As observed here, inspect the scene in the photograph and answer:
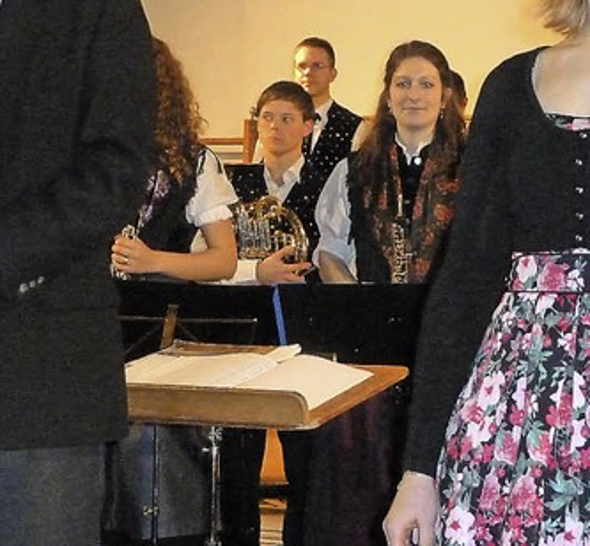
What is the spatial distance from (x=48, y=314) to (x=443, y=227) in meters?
2.61

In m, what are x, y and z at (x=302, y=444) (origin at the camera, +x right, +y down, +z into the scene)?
(0.02, 0.46, 4.58)

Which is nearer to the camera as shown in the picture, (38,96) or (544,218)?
(544,218)

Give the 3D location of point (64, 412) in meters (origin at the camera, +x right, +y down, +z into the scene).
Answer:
(-0.31, 0.19, 2.27)

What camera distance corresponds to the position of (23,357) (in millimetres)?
2258

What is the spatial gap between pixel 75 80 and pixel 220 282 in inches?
83.0

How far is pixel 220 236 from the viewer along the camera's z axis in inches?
174

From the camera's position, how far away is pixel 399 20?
853 cm

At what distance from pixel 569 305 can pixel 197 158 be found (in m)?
2.65

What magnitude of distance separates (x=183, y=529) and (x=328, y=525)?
0.51m

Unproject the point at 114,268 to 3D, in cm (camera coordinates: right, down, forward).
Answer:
(-45, -1, 425)

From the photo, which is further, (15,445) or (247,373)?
(247,373)

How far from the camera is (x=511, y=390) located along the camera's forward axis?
1899 millimetres

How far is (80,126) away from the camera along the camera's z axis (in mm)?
2350

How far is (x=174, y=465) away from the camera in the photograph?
3746mm

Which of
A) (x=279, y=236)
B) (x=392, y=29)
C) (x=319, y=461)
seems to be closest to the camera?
(x=319, y=461)

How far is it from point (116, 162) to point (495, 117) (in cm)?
54

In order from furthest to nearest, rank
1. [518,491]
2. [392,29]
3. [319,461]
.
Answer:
1. [392,29]
2. [319,461]
3. [518,491]

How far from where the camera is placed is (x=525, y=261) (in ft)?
6.48

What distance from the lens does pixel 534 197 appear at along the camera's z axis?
6.49ft

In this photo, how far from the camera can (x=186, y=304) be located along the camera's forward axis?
3.92 meters

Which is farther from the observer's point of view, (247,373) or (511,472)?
(247,373)

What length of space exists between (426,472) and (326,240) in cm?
314
